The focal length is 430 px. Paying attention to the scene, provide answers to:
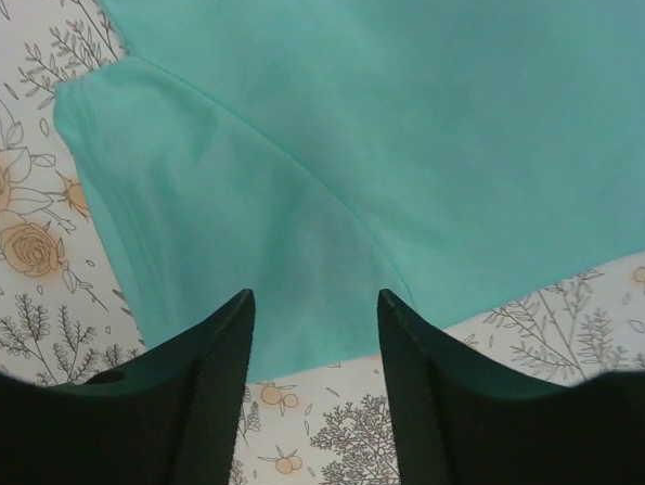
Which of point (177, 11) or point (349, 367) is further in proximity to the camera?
point (349, 367)

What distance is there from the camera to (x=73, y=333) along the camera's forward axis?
21.3cm

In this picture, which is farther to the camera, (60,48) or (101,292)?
(101,292)

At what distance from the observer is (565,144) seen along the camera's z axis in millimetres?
197

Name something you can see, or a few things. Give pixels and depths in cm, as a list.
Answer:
- sleeve (190,218): 20.0 cm

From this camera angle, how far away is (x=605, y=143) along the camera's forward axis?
0.649ft

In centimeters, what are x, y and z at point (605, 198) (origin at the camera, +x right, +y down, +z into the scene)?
(13.7, -2.1, 20.5)

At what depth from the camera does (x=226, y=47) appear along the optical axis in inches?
7.08

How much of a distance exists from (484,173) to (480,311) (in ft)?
0.23

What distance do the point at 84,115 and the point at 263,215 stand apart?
0.09 m

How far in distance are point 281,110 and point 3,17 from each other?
119mm

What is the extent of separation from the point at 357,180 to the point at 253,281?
7.0 cm

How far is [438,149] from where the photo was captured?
195mm

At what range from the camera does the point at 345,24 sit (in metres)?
0.18

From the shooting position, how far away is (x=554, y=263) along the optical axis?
21.3 centimetres

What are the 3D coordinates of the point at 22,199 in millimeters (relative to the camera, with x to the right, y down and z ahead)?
(-139, -20, 194)

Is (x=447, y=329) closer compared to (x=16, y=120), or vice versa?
(x=16, y=120)

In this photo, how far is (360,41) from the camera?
0.18 m
